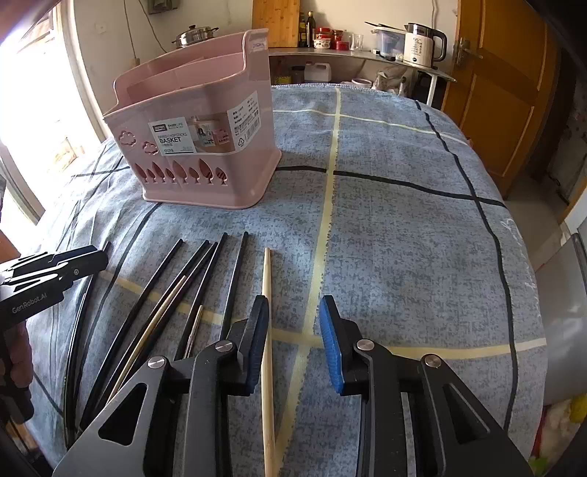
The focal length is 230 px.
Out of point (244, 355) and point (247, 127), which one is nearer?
point (244, 355)

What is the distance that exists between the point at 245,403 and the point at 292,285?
79 millimetres

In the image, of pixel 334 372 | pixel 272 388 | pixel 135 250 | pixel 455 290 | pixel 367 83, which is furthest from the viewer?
pixel 367 83

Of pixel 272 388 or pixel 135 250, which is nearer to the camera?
pixel 272 388

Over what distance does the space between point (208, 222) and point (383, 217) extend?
0.469 ft

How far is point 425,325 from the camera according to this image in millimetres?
118

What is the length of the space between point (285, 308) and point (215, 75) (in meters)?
0.180

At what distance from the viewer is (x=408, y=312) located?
0.124m

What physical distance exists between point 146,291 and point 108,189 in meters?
0.203

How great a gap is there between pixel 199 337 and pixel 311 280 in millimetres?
81

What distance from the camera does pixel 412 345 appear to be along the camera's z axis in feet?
0.369

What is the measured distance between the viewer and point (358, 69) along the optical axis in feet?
3.517

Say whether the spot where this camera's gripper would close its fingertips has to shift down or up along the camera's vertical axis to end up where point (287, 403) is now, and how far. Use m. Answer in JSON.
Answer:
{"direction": "down", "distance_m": 0.049}

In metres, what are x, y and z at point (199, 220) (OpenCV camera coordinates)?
(-0.080, -0.022, 0.181)

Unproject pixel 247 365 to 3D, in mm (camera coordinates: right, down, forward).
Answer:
(-16, 41, 70)

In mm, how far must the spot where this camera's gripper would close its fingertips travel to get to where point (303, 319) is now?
8

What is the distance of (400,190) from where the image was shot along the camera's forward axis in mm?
189

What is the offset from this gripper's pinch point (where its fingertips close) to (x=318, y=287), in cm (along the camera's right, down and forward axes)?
(1.5, -1.1, 1.1)

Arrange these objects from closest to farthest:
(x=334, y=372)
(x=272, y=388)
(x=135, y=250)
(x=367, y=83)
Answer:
(x=334, y=372) → (x=272, y=388) → (x=135, y=250) → (x=367, y=83)

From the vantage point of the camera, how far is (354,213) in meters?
0.174

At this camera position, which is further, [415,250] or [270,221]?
[270,221]

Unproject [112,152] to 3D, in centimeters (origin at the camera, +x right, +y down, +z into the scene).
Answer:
(-34.7, -18.2, 30.4)

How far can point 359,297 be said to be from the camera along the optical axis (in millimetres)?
133

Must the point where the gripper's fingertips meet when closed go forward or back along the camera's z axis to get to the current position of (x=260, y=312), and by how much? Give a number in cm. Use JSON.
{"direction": "back", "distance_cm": 2.8}

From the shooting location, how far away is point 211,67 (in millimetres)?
126

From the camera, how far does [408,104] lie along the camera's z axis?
0.323 metres

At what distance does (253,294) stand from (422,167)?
0.713ft
